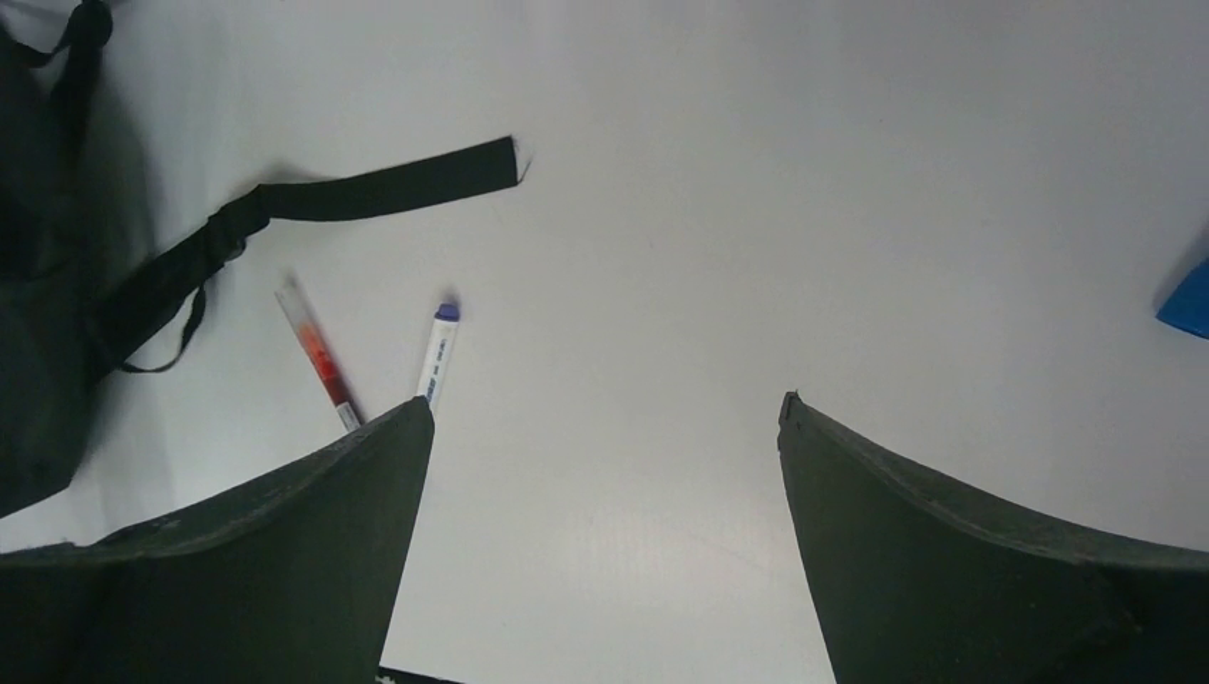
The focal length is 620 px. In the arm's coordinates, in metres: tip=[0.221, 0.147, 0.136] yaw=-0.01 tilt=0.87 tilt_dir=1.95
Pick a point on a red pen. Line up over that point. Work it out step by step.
Red pen: pixel (291, 299)
Spot straight below the gripper: (729, 352)
Offset right in the picture ≈ -0.274 m
Offset up in the picture ≈ 0.017 m
Picture right, in the arm's axes = (cos(yaw), sin(yaw)) = (cos(-0.01), sin(-0.01)) = (1.000, -0.010)
Picture up, in the arm's axes = (-sin(yaw), cos(yaw)) = (0.010, 1.000)
Move = offset right · picture right + offset up · picture up = -0.274 · (1.000, -0.010) + 0.017 · (0.010, 1.000) = (-0.274, 0.020) m
New position = tip + move = (0.221, 0.147) + (-0.274, 0.020) = (-0.053, 0.167) m
Length of the move = √((-0.274)² + 0.020²) = 0.275 m
Lined up already (within 0.02 m)? 0.275 ≥ 0.02, so no
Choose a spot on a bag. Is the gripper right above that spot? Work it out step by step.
Bag: pixel (73, 334)
Spot straight below the gripper: (729, 352)
Offset right in the picture ≈ -0.434 m
Offset up in the picture ≈ -0.007 m (as if seen from straight overhead; perspective puts the point's pixel above the landing spot)
Picture right, in the arm's axes = (cos(yaw), sin(yaw)) = (cos(-0.01), sin(-0.01)) = (1.000, -0.010)
Picture up, in the arm's axes = (-sin(yaw), cos(yaw)) = (0.010, 1.000)
Move = offset right · picture right + offset up · picture up = -0.434 · (1.000, -0.010) + (-0.007) · (0.010, 1.000) = (-0.434, -0.003) m
New position = tip + move = (0.221, 0.147) + (-0.434, -0.003) = (-0.213, 0.144) m
Length of the move = √((-0.434)² + (-0.003)²) = 0.434 m
Lined up (within 0.02 m)? 0.434 ≥ 0.02, so no
